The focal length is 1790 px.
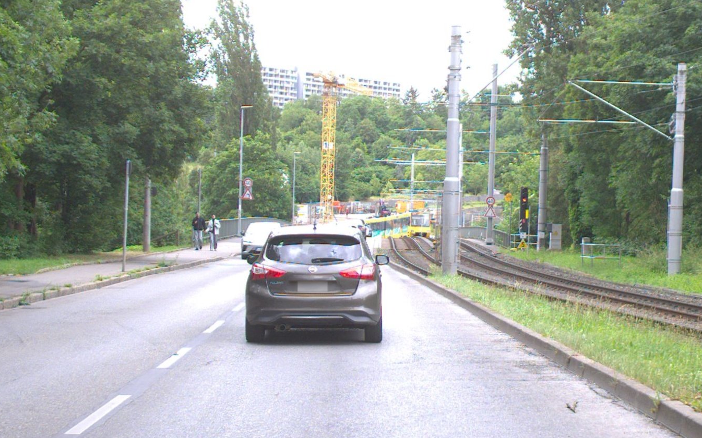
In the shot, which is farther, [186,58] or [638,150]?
[638,150]

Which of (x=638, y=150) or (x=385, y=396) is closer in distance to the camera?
(x=385, y=396)

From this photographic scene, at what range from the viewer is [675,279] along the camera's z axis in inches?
2302

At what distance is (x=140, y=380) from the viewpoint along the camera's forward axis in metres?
17.9

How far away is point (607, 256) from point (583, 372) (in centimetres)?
5819

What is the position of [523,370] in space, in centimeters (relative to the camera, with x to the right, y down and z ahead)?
(191, 167, 1971)

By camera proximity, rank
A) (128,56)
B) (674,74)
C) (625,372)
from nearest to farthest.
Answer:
(625,372), (128,56), (674,74)

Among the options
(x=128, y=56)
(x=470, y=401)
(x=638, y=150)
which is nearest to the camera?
(x=470, y=401)

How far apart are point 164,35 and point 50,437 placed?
45.0 m

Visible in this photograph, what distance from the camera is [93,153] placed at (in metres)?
55.2

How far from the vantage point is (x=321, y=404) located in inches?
621

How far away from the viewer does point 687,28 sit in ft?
212

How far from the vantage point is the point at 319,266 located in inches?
868

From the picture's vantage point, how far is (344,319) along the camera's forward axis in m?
22.0

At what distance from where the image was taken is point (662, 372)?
17.4m

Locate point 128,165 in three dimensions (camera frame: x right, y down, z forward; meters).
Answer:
(-7.13, -1.70, 57.70)

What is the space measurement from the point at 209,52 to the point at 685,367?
44686mm

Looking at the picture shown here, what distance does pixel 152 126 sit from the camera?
6486 cm

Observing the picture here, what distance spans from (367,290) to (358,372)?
2.82 metres

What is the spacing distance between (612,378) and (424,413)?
3.02 meters

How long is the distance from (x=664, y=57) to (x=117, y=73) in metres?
20.0

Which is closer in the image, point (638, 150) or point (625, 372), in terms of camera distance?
point (625, 372)

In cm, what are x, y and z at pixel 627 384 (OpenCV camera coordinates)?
(258, 154, 1661)
